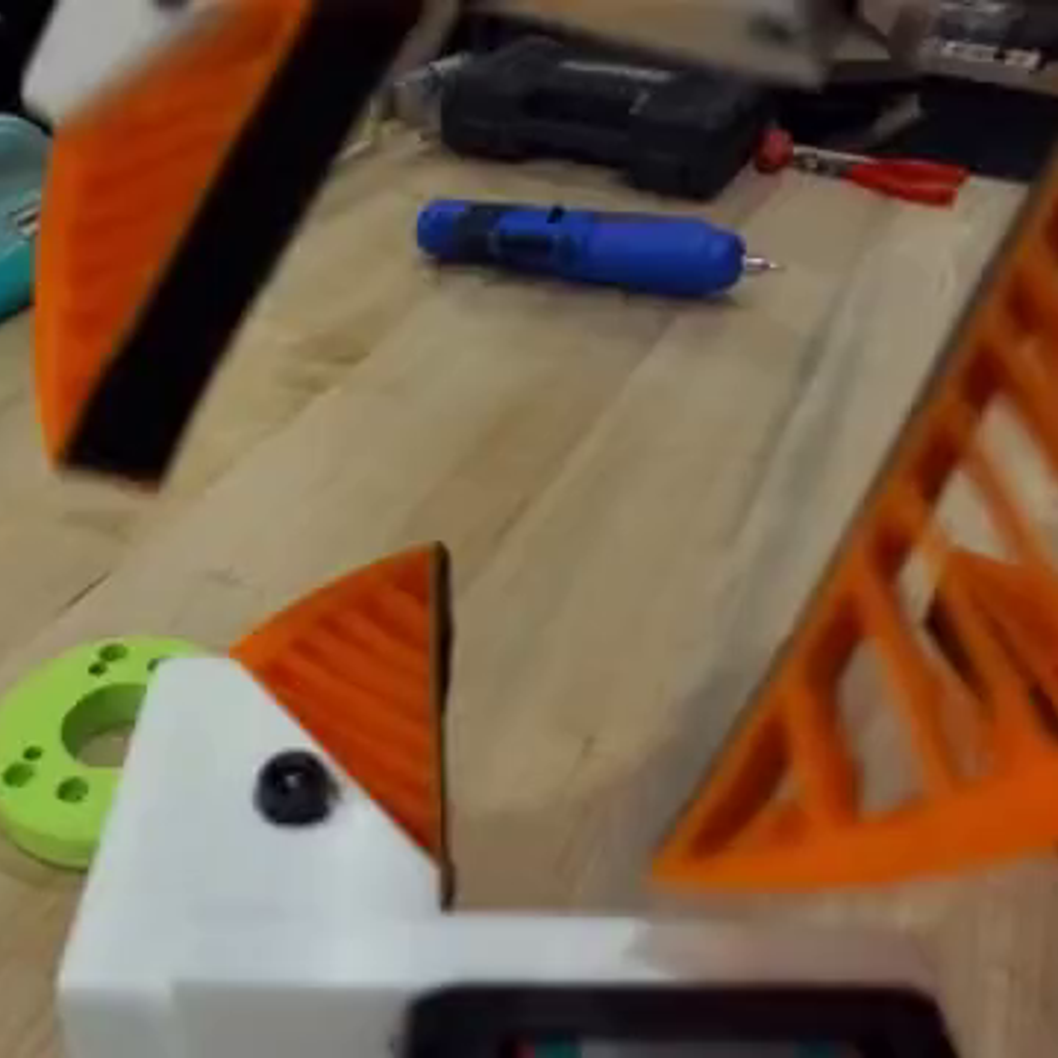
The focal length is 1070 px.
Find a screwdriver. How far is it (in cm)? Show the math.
Pixel: (586, 242)
Edge pixels: (415, 228), (748, 265)
Size in pixels = √((748 - 415)² + (265 - 228)²) = 335 px
Real size ≈ 20.9 cm
Depth = focal length × real size / size in pixels = 1070 × 20.9 / 335 = 66.8 cm
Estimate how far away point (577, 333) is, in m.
0.629
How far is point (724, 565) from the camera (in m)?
0.462
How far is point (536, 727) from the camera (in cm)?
38.6
